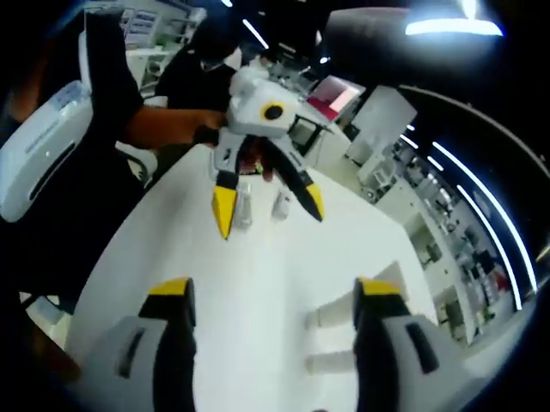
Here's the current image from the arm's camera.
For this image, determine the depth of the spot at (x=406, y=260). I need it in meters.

0.646 meters

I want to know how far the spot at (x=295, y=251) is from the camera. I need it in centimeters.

38.8 centimeters

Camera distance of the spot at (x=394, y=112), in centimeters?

371.5 centimeters

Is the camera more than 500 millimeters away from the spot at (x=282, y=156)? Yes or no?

No

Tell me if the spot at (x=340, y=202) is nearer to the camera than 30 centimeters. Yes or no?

No

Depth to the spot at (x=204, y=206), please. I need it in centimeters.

35.3 centimeters

